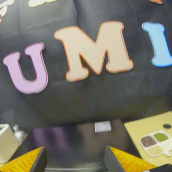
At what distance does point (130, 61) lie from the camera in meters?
0.587

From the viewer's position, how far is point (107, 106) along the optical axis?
65.1cm

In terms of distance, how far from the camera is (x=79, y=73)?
0.604 meters

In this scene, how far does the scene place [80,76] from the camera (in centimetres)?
60.6

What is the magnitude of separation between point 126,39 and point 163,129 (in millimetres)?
581

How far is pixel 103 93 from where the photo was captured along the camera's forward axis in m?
0.632

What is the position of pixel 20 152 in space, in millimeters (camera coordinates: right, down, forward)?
(-180, 206, 238)

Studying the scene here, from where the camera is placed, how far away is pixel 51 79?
61.7cm

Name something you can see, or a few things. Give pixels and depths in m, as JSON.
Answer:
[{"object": "small dark disc", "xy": [167, 125], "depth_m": 0.518}, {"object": "toaster oven", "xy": [73, 137], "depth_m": 0.301}, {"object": "white divided dish", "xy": [157, 144], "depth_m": 0.394}]

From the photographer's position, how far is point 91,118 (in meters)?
0.671

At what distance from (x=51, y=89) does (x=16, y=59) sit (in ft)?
1.019

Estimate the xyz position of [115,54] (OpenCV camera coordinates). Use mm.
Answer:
(155, -191, 577)

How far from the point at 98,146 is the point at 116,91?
0.424 meters

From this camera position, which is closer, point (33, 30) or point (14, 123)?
point (33, 30)

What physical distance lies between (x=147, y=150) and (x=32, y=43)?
2.725ft

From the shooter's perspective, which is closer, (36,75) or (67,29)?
(67,29)

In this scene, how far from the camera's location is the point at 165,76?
60.1 cm

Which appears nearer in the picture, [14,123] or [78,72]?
[78,72]
